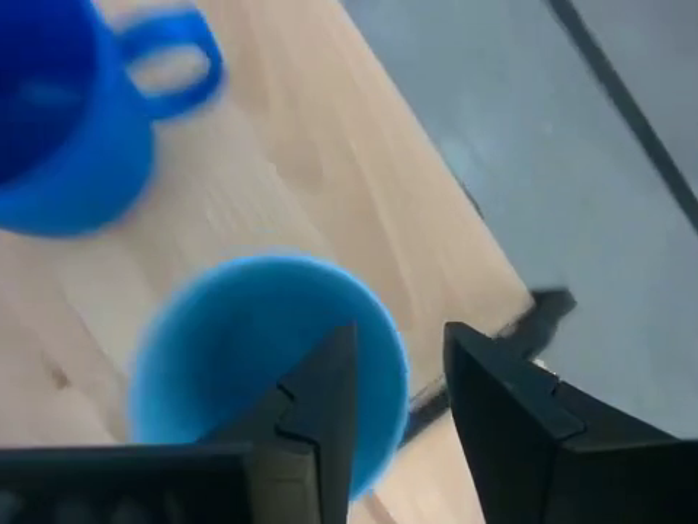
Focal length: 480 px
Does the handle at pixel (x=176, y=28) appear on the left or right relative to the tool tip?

left

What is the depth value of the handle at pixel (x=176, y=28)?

~160 mm

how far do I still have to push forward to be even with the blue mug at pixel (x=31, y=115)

~111 mm

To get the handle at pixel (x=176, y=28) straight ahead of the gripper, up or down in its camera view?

up

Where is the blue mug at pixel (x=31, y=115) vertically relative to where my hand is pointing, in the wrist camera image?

up: 44 mm

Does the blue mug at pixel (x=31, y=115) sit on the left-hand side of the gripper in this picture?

yes

